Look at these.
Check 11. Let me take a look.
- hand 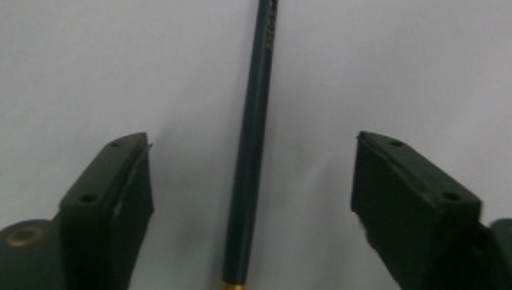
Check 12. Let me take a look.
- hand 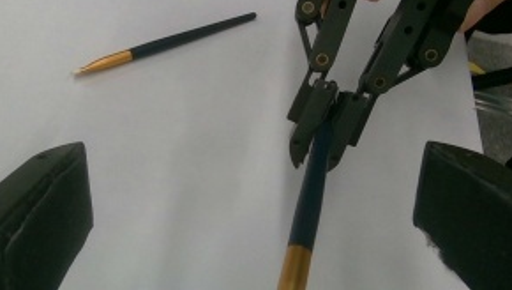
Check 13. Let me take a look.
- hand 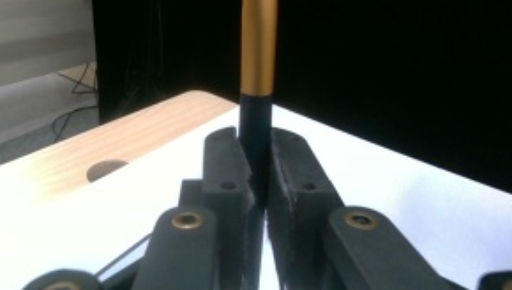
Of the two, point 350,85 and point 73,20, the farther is point 73,20.
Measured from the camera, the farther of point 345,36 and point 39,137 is point 39,137.
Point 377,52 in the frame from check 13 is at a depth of 1022 millimetres.
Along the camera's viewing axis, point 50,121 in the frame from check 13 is 1671 millimetres out.
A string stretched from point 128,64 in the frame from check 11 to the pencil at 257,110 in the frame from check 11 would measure 43 millimetres.
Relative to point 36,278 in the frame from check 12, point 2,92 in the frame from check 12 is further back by 153 millimetres.
